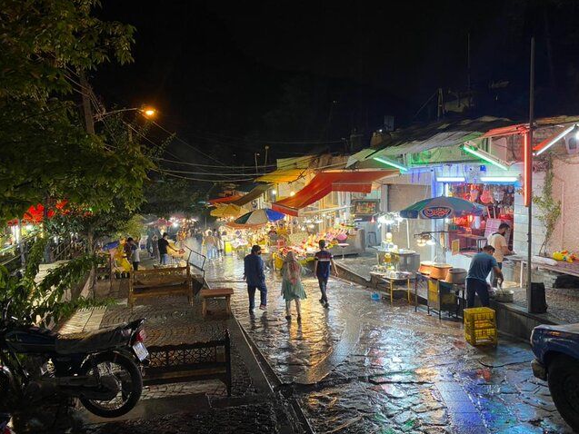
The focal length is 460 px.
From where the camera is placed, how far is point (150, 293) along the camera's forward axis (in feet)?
43.0

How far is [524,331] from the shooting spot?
31.0 ft

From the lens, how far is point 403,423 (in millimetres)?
5967

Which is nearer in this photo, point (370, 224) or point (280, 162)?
point (370, 224)

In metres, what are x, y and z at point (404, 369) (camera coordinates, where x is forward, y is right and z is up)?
(7.84, 1.94, -2.60)

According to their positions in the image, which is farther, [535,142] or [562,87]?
[562,87]

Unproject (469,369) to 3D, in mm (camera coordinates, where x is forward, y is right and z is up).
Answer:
(7808, 3039, -2570)

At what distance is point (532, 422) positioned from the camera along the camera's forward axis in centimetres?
586

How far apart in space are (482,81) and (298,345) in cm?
2183

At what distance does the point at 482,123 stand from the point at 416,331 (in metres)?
5.84

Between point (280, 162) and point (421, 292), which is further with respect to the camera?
point (280, 162)

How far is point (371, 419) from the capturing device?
6095mm

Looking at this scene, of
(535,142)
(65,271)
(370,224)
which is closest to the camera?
(65,271)

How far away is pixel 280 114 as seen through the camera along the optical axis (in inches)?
1791

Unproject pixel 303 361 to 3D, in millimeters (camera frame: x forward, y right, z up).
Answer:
(8469, 250, -2655)

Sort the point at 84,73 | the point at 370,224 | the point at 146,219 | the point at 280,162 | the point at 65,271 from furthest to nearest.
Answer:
the point at 146,219
the point at 280,162
the point at 370,224
the point at 84,73
the point at 65,271

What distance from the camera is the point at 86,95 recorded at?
1285 centimetres

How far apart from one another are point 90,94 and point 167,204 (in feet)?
22.1

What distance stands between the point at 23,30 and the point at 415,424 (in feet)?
21.4

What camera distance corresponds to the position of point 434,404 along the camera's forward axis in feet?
21.2

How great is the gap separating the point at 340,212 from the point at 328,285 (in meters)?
8.50

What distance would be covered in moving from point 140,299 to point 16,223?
446 centimetres

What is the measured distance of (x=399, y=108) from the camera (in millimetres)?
37007
